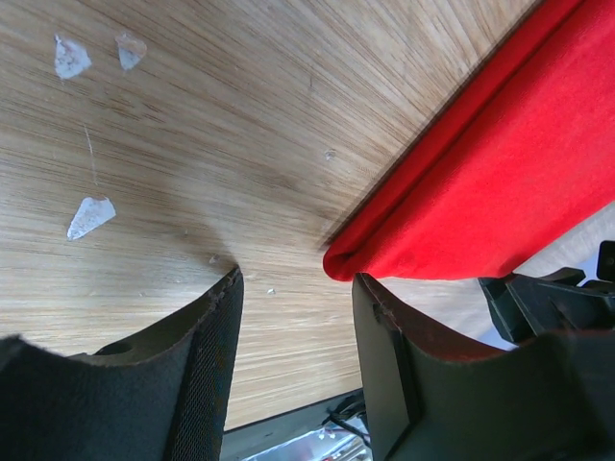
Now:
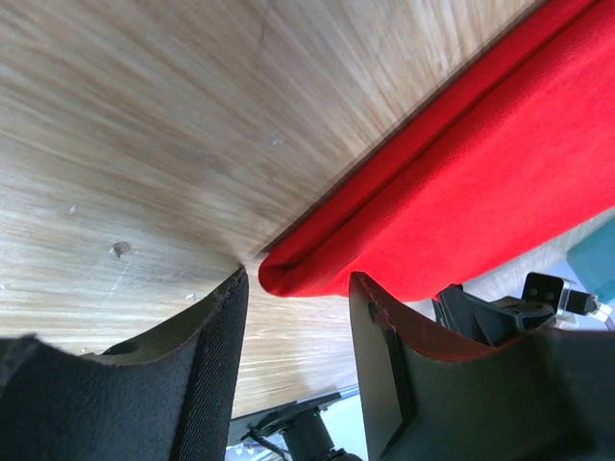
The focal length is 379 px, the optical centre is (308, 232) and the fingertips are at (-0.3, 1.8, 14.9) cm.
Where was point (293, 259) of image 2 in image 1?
[351, 248]
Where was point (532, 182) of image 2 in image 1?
[574, 149]
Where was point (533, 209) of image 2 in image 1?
[584, 174]
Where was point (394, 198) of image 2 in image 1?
[433, 185]
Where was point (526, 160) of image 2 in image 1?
[561, 130]
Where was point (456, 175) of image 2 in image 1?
[491, 156]
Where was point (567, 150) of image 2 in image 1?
[605, 113]
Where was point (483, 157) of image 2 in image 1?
[515, 136]
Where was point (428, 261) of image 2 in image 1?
[477, 237]
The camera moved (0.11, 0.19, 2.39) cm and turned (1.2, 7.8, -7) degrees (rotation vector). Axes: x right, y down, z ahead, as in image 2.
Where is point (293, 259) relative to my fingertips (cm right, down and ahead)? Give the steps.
Same point in image 1: (351, 248)
Lens distortion: small
Corrected for the turn = (351, 248) rotated by (-1.2, -7.8, 7) degrees = (297, 258)
Disparity in x = 297 − 293 = 4 px, too small to triangulate
Estimated depth ≈ 14.8 cm
Right of the camera = (x − centre x) × depth / focal length = (293 − 308) × 14.8 / 379 = -0.6 cm
Down from the camera = (y − centre y) × depth / focal length = (259 − 232) × 14.8 / 379 = 1.1 cm
From the fingertips = (right, down, depth) − fingertips = (-0.6, 1.1, 14.8) − (-0.3, 1.8, 14.9) = (-0.3, -0.7, -0.1) cm
If I closed now, would that point be between the fingertips? maybe
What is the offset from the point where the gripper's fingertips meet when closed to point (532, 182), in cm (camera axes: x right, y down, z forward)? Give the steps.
Same point in image 1: (574, 149)
Lens distortion: small
Corrected for the turn = (574, 149) rotated by (-1.2, -7.8, 7) degrees = (509, 191)
Disparity in x = 509 − 532 = -23 px
Pixels from centre = 509 − 308 = 201 px
Depth = (focal length × move right − pixels from centre × move ahead) / disparity = (379 × 0.11 − 201 × 2.39) / (-23) = (41.69 − 480.39) / (-23) = -438.7 / (-23) = 19.1 cm
Right of the camera ≈ 11.5 cm
Down from the camera ≈ -2.5 cm
From the fingertips = (right, down, depth) − fingertips = (11.5, -2.5, 19.1) − (-0.3, 1.8, 14.9) = (11.8, -4.3, 4.2) cm
If I closed now, would that point be between the fingertips? no
